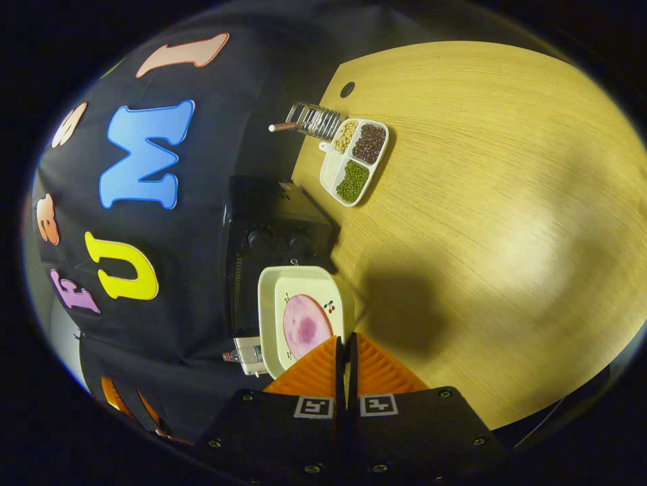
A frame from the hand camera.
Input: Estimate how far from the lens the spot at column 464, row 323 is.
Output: 17.8 cm.
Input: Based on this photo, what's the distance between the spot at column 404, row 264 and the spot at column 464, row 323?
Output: 11.4 cm.
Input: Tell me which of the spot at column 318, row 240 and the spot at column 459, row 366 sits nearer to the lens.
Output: The spot at column 459, row 366.
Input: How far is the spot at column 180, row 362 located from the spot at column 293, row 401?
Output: 106.0 cm.
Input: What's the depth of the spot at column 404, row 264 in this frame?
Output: 26.0 cm.
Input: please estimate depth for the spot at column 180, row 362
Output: 68.0 cm.
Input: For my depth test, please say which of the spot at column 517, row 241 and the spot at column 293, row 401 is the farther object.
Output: The spot at column 517, row 241.
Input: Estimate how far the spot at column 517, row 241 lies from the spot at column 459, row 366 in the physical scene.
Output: 16.7 cm.
